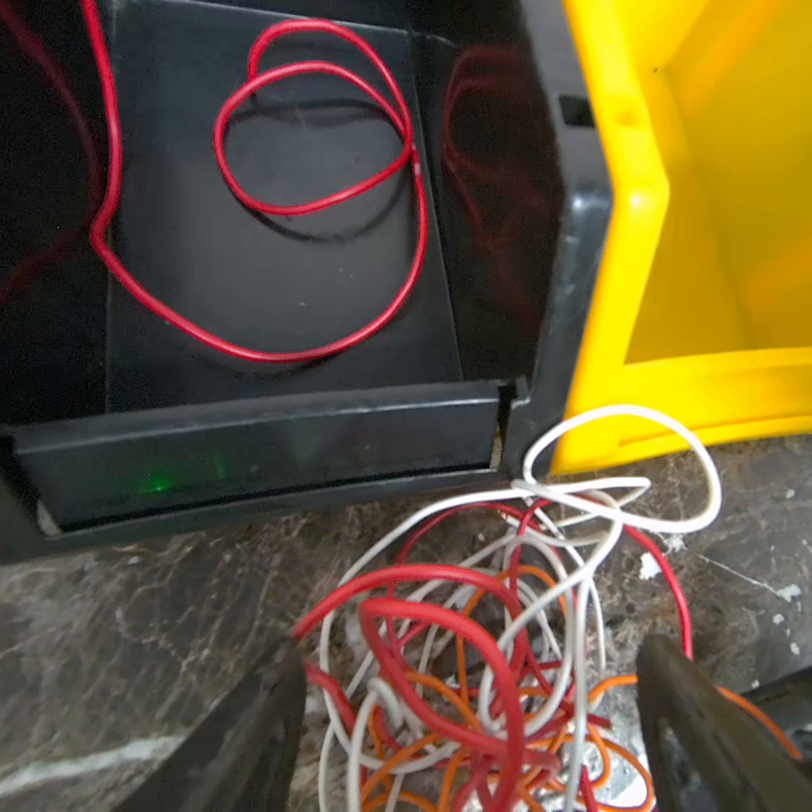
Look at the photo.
Question: Q: Based on the wrist camera image, which vertical direction must the end effector shift to point directly at the yellow bin at <741, 394>?
Answer: Move up in the image.

Question: The yellow bin at <741, 394>: left or right of the hand?
Answer: right

Question: my fingertips and the black bin at <247, 451>: how far apart, in m? A rough figure will do.
Answer: 0.06m, roughly.

